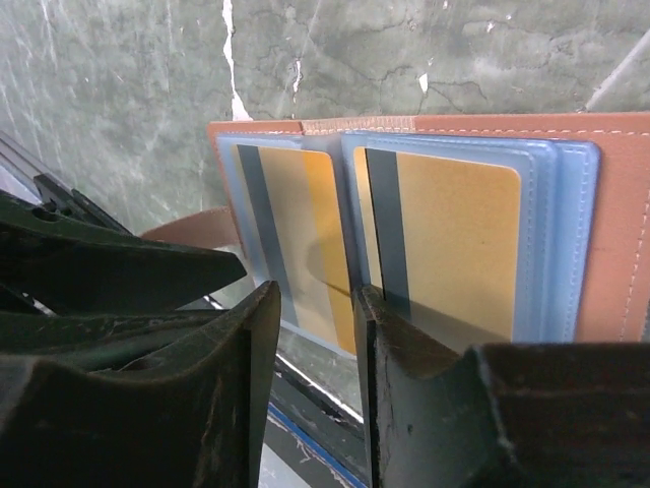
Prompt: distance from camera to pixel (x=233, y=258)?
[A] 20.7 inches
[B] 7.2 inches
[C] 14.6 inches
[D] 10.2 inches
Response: B

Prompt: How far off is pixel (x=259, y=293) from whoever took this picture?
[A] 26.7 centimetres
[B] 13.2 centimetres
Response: B

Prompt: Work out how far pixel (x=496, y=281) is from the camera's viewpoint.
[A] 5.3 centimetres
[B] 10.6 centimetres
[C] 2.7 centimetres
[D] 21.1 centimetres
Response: B

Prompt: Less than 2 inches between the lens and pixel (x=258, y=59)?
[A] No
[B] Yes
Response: A

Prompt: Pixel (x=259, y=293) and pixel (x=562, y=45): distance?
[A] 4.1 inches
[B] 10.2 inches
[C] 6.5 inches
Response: A

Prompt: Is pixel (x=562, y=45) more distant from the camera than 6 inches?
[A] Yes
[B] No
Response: B

